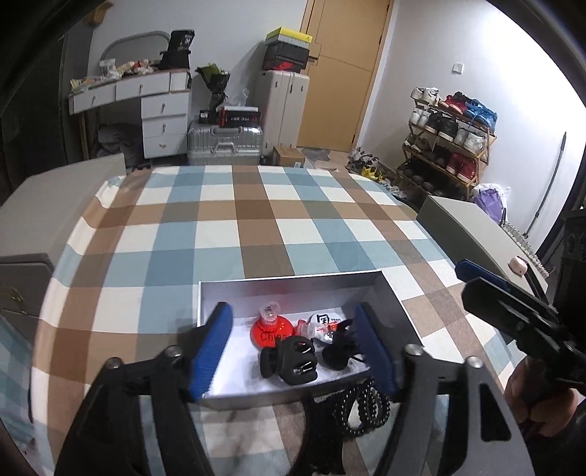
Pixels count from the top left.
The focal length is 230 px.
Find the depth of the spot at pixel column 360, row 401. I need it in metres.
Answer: 0.153 metres
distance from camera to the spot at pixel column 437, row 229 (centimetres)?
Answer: 48.9 centimetres
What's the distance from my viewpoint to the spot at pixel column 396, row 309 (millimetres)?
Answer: 200 millimetres
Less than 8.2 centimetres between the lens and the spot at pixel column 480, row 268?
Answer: no
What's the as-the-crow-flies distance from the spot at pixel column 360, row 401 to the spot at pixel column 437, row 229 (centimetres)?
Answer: 49.1 centimetres
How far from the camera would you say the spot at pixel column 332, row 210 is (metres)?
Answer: 0.428 metres
